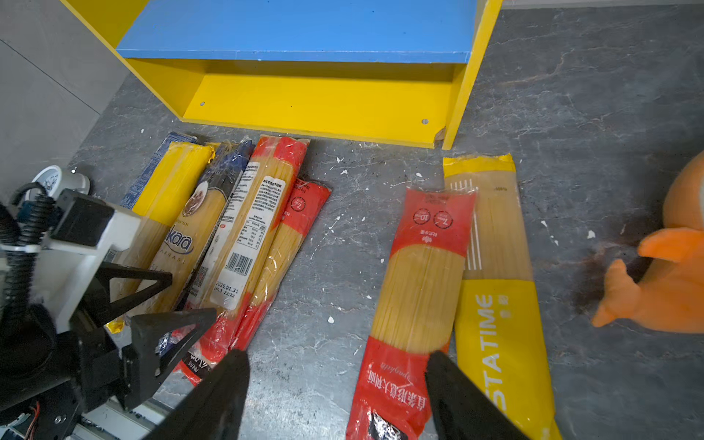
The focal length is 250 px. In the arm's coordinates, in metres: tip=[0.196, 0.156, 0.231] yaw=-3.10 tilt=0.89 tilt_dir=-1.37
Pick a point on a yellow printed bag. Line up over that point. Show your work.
Yellow printed bag: pixel (499, 323)
Going straight down, the gripper lands at: (369, 342)
Gap right in the image: about 0.134 m
Gap up in the image: about 0.016 m
Image right, in the arm's axes = (cos(yaw), sin(yaw)) = (cos(-3.10), sin(-3.10)) = (-0.999, -0.042)
Image up, in the arm's axes = (-sin(yaw), cos(yaw)) = (0.042, -0.999)
Move = gap right * image right + gap up * image up = 0.134 * (-0.999, -0.042) + 0.016 * (0.042, -0.999) = (-0.133, -0.022) m
New position = tip + move = (0.196, 0.156) + (-0.133, -0.022) = (0.063, 0.134) m
Distance to move = sqrt((-0.133)^2 + (-0.022)^2) = 0.135 m
Lined up already (within 0.02 m)? 0.135 >= 0.02, so no
